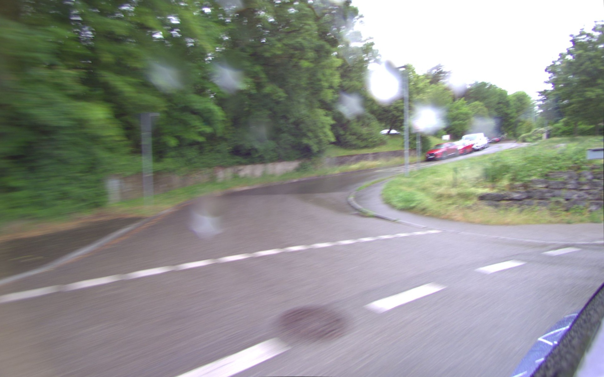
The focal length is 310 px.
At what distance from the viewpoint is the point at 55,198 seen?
7671 mm

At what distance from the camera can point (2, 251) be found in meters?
5.10

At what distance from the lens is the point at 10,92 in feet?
21.0

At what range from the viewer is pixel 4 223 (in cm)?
636

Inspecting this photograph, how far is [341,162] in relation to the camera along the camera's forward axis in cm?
2781

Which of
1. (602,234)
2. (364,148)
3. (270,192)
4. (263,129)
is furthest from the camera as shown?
(364,148)

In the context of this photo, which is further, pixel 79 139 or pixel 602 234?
pixel 602 234

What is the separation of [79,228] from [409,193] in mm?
11023

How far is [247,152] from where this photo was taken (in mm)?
22236

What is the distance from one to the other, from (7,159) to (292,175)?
16376mm

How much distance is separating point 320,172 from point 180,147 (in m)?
11.7

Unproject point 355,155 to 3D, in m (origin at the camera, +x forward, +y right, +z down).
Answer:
(28.58, 5.23, -2.55)

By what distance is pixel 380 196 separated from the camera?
46.6 ft

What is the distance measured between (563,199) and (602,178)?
2.83 metres

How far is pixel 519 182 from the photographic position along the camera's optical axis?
12.4 metres

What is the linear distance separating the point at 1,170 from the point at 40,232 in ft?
6.60

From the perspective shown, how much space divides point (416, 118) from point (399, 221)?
407 inches

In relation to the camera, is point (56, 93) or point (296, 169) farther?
point (296, 169)

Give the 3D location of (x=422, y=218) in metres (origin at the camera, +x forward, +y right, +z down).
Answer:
(10.63, 4.24, 1.12)

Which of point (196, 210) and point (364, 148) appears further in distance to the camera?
point (364, 148)

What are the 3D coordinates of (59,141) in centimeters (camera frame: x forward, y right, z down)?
(762, -582, -102)

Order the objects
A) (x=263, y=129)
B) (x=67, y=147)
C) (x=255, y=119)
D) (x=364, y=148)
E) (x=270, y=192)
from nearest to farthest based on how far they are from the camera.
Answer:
(x=67, y=147)
(x=270, y=192)
(x=255, y=119)
(x=263, y=129)
(x=364, y=148)

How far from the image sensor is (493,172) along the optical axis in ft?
42.1
